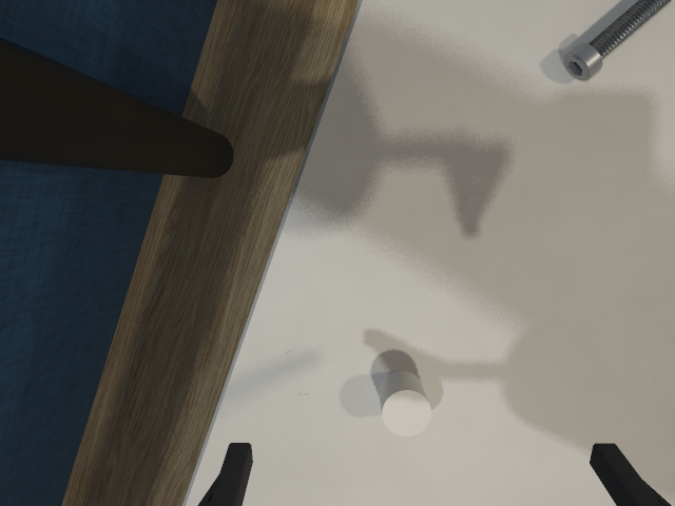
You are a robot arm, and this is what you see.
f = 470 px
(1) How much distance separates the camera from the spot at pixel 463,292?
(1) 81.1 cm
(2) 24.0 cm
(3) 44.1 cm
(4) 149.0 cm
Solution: (2) 24.0 cm
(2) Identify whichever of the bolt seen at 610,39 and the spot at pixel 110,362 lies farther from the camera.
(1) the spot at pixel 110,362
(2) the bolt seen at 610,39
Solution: (1) the spot at pixel 110,362
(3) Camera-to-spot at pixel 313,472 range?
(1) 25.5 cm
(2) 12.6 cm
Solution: (1) 25.5 cm
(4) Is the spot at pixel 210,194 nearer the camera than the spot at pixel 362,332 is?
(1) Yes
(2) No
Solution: (2) No
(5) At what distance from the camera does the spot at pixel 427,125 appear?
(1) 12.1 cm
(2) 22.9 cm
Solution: (2) 22.9 cm
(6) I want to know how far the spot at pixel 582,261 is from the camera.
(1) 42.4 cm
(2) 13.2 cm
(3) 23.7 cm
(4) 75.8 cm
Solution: (3) 23.7 cm
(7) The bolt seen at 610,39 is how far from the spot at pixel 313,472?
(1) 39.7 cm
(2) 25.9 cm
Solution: (2) 25.9 cm
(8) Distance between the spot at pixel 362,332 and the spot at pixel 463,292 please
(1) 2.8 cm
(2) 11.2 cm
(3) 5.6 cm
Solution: (3) 5.6 cm
